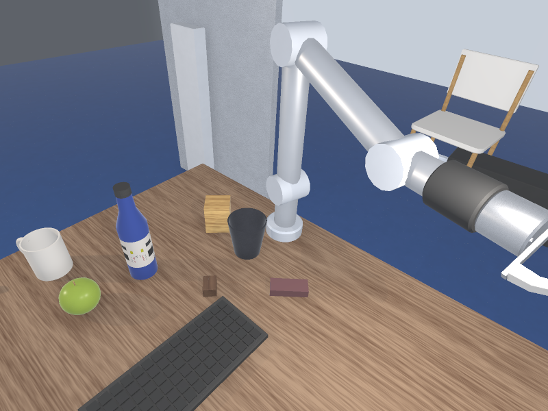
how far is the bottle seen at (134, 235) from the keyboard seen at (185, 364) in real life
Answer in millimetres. 263
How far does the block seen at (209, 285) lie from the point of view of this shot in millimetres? 715
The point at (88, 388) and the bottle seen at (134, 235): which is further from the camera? bottle seen at (134, 235)
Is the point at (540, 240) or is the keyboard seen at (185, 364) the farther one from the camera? keyboard seen at (185, 364)
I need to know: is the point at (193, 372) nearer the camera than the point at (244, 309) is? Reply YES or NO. YES.
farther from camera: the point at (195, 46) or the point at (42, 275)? point at (195, 46)
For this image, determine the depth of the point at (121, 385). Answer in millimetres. 558
